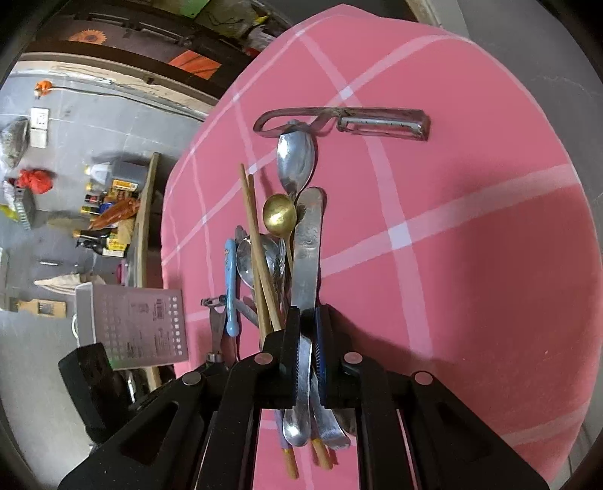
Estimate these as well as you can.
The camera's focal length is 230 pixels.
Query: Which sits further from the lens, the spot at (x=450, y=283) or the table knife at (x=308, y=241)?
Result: The table knife at (x=308, y=241).
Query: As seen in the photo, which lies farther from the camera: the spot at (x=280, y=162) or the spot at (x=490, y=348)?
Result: The spot at (x=280, y=162).
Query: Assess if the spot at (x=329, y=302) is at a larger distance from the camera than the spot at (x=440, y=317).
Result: Yes.
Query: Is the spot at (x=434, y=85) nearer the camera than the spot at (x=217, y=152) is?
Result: Yes.
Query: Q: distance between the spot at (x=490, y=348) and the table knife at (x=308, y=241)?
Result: Approximately 10.0 cm.
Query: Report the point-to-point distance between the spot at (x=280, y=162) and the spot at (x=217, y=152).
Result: Approximately 11.9 cm.
